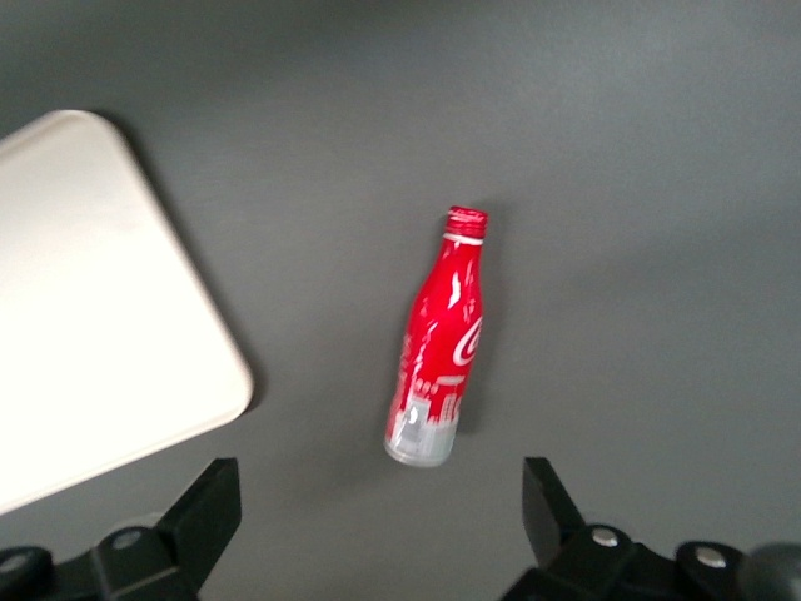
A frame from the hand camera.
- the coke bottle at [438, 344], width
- About 5 cm, judging by the image.
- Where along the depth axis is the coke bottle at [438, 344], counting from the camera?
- About 33 cm from the camera.
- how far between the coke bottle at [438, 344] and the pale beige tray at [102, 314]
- About 28 cm apart.
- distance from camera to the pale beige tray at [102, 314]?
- About 39 cm from the camera.
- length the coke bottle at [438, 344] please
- Looks like 19 cm.
